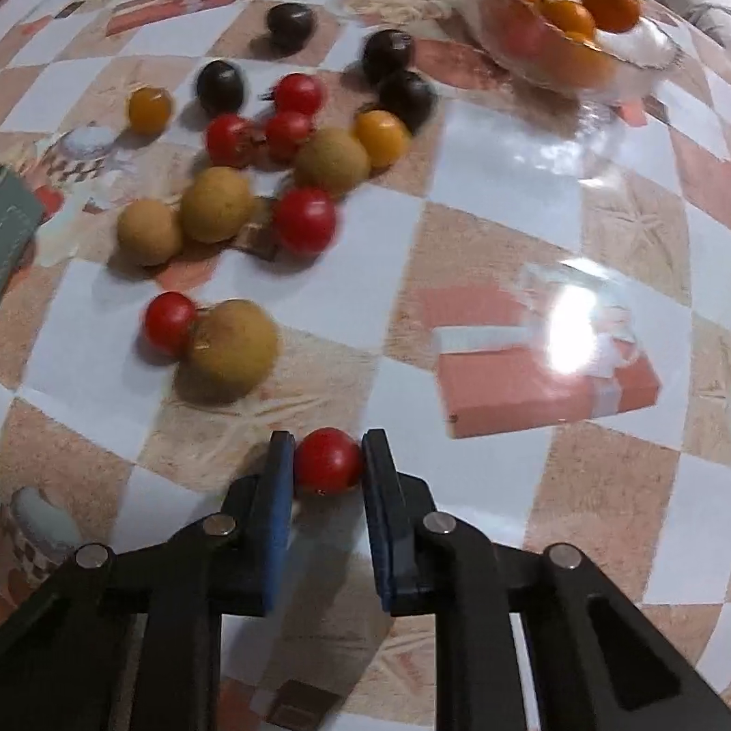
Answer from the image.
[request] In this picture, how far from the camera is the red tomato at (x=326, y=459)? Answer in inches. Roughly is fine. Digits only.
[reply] 4
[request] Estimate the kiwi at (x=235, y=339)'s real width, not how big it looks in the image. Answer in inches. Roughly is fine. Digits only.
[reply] 1
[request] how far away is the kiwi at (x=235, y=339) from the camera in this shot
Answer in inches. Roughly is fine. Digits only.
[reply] 5
